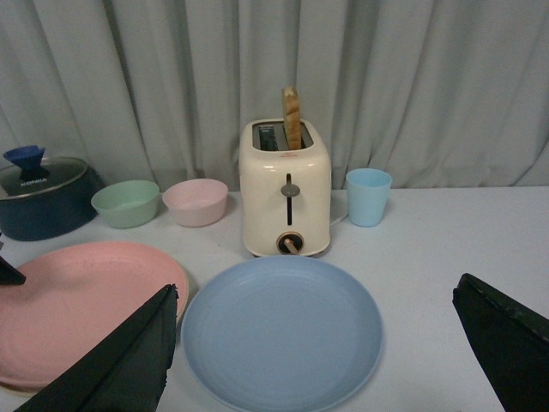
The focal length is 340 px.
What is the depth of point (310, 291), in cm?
46.3
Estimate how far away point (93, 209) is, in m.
0.647
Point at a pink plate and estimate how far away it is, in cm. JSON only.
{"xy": [81, 305], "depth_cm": 44.7}
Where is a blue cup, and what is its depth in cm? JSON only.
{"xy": [369, 196], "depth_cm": 56.5}
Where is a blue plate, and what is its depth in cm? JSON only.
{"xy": [281, 330], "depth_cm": 40.8}
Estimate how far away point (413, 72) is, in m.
0.566
